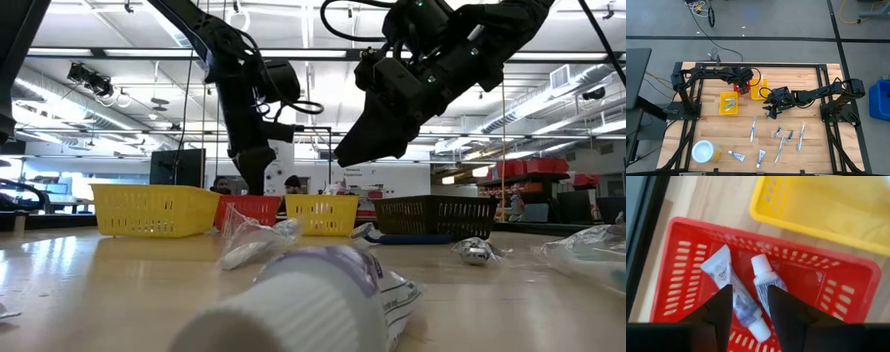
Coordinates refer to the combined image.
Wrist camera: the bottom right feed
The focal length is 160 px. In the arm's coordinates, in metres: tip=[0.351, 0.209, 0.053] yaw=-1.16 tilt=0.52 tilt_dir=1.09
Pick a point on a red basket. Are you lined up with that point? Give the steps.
Red basket: at (853, 273)
Going straight down, the gripper lands at: (762, 288)
Offset right in the image ≈ 0.067 m
Offset up in the image ≈ 0.013 m
Image right, in the arm's axes = (cos(yaw), sin(yaw)) = (cos(-1.16), sin(-1.16)) = (0.399, -0.917)
Image up, in the arm's axes = (-sin(yaw), cos(yaw)) = (0.917, 0.399)
Move = offset right × image right + offset up × image up = 0.067 × (0.399, -0.917) + 0.013 × (0.917, 0.399) = (0.039, -0.056) m
Target = tip + move = (0.351, 0.209) + (0.039, -0.056) = (0.390, 0.153) m
Length of the move = √(0.039² + (-0.056)²) = 0.068 m
Lined up (within 0.02 m)? 0.068 ≥ 0.02, so no
